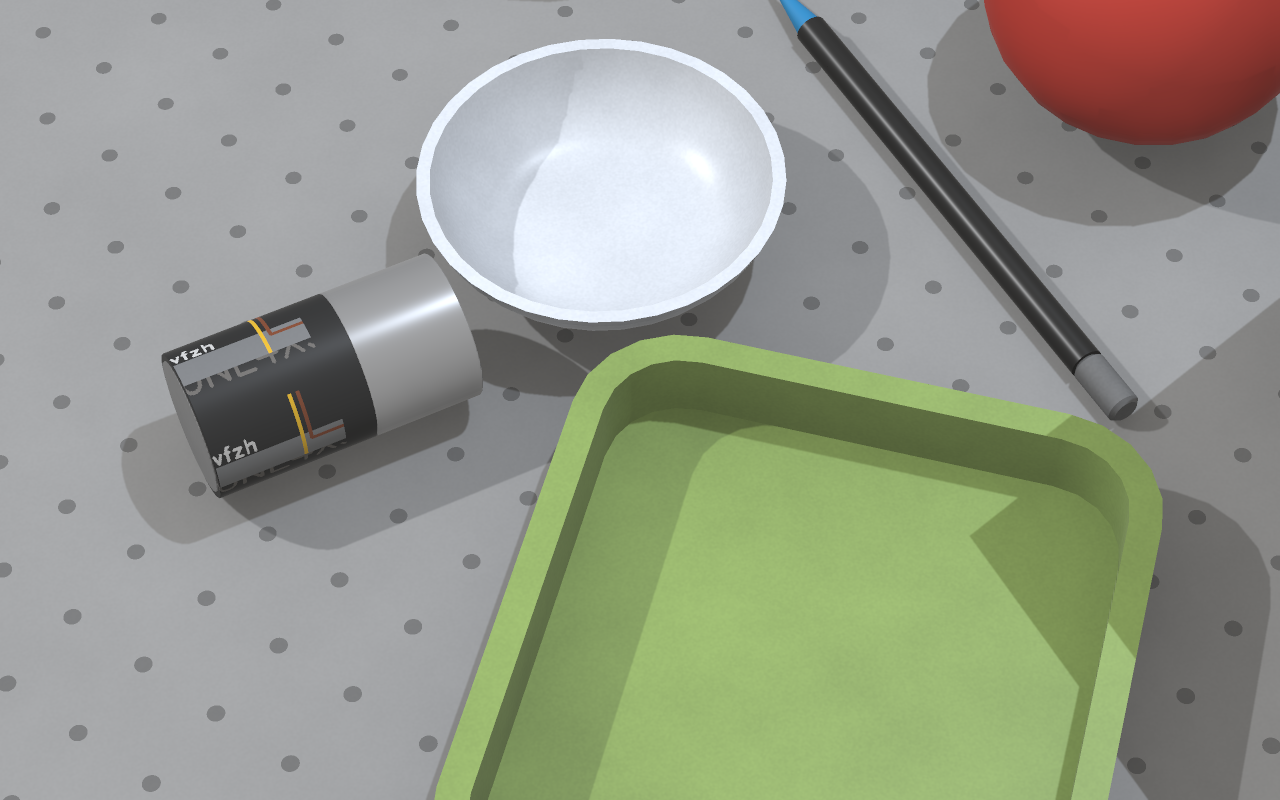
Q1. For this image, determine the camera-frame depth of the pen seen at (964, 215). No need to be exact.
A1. The camera depth at the pen seen at (964, 215) is 65 cm.

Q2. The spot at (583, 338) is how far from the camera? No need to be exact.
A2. The distance from the camera to the spot at (583, 338) is 64 cm.

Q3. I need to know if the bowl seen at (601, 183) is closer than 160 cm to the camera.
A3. Yes.

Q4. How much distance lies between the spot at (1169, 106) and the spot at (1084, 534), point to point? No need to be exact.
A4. Measured in 3D, the distance from the spot at (1169, 106) to the spot at (1084, 534) is 10 cm.

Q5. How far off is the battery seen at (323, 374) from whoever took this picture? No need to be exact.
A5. The battery seen at (323, 374) has a depth from the camera of 60 cm.

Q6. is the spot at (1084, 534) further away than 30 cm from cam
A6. Yes.

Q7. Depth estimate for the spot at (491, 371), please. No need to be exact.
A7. Judging by eye, the spot at (491, 371) is 64 cm from the camera.

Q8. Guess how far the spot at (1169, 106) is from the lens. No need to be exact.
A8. The range from the camera to the spot at (1169, 106) is 64 cm.

